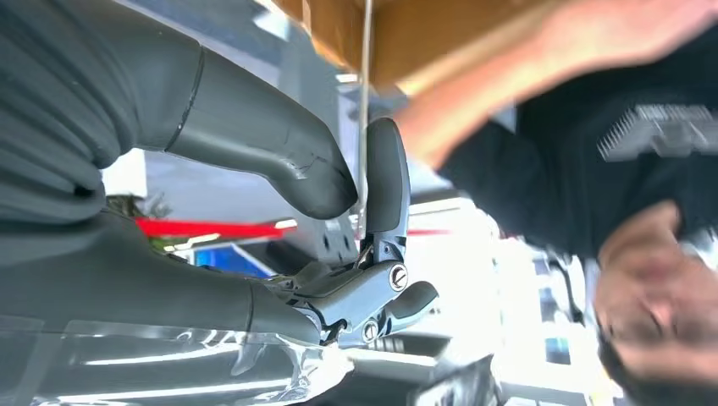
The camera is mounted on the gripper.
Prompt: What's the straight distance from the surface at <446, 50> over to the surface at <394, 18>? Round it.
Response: 2 inches

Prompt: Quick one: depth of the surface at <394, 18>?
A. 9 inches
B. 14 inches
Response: A. 9 inches

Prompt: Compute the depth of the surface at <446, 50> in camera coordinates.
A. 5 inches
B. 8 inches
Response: B. 8 inches

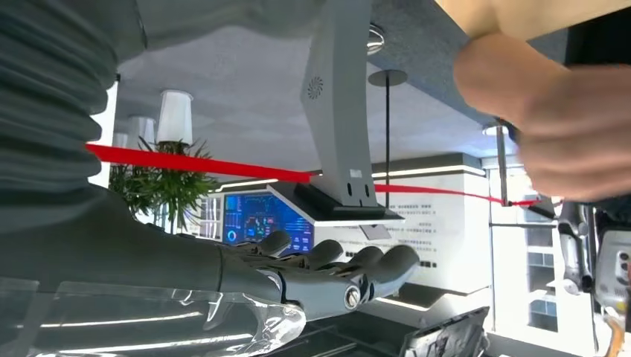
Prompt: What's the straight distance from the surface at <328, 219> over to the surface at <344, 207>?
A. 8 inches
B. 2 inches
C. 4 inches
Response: C. 4 inches

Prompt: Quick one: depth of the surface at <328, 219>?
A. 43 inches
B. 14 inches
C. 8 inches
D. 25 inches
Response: A. 43 inches

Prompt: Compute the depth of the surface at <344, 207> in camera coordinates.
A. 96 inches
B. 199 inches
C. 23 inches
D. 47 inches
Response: D. 47 inches

